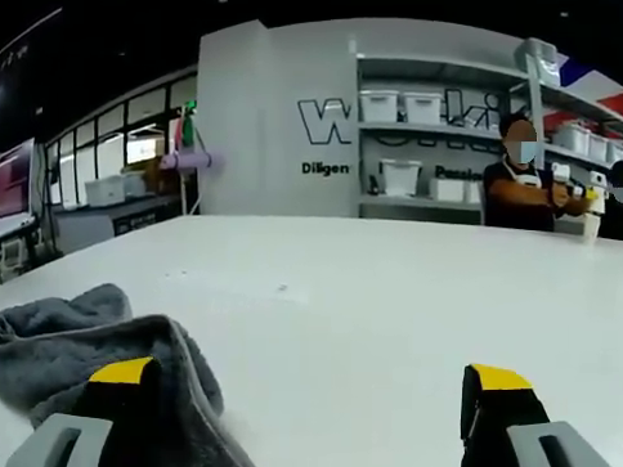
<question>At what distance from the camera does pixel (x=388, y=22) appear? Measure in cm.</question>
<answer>approx. 208.1 centimetres</answer>
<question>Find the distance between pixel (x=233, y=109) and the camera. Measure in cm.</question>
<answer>approx. 250.1 centimetres</answer>
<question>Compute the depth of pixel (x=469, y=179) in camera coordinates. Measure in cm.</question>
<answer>approx. 227.8 centimetres</answer>
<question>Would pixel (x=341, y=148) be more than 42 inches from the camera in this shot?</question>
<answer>yes</answer>
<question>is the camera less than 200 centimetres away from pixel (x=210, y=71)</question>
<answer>no</answer>
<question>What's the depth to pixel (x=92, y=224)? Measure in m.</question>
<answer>approx. 1.844 metres</answer>
